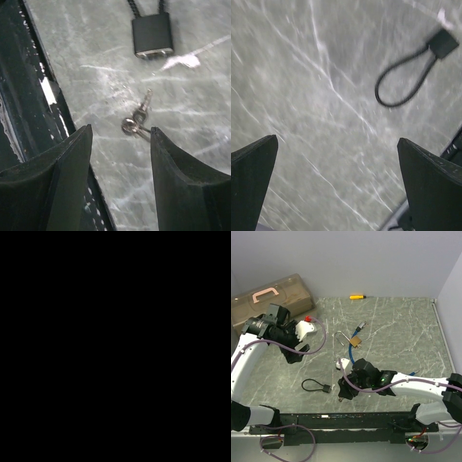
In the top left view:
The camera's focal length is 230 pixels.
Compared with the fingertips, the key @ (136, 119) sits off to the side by 1.3 centimetres right.
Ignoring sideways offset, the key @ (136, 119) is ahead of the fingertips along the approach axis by 4.5 centimetres.
